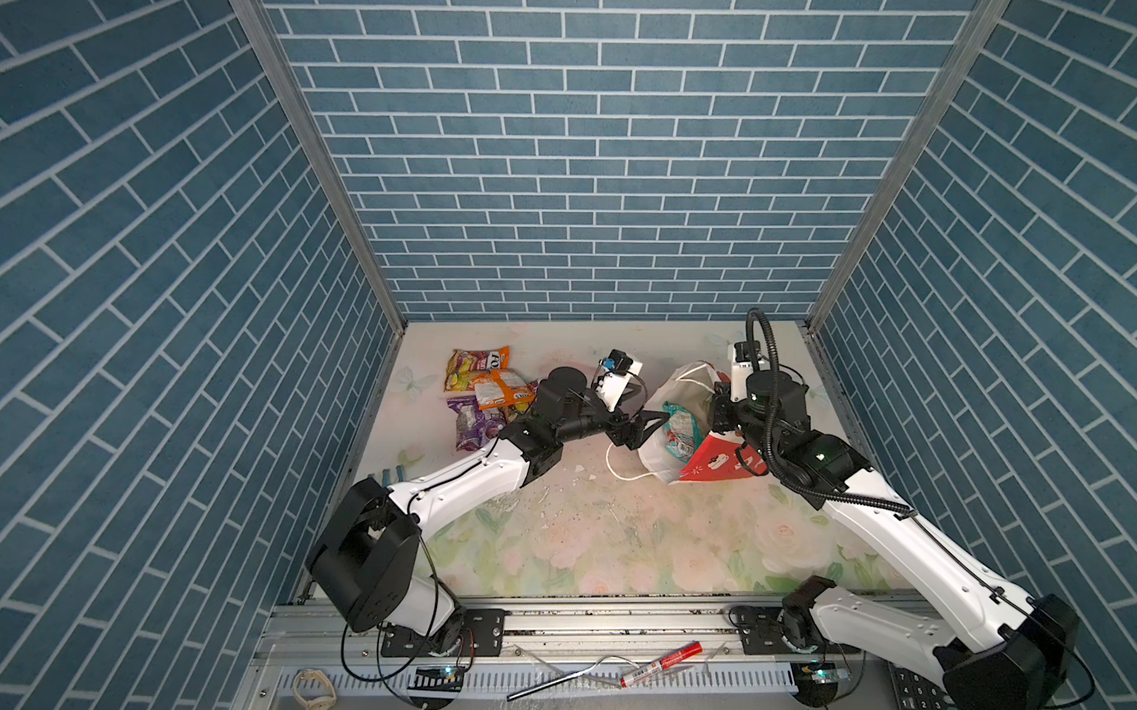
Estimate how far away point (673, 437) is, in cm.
86.8
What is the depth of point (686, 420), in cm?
91.1
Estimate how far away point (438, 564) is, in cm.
83.4
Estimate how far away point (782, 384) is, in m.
0.556
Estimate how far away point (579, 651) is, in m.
0.742
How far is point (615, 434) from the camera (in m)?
0.703
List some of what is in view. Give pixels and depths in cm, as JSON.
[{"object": "metal rod", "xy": [568, 678], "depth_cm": 70.0}]
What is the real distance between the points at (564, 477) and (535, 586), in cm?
22.3
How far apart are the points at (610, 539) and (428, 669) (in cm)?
37.7
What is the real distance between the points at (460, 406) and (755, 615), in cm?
72.4
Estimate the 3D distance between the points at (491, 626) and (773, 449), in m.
0.568
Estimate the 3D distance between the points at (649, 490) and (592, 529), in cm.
14.8
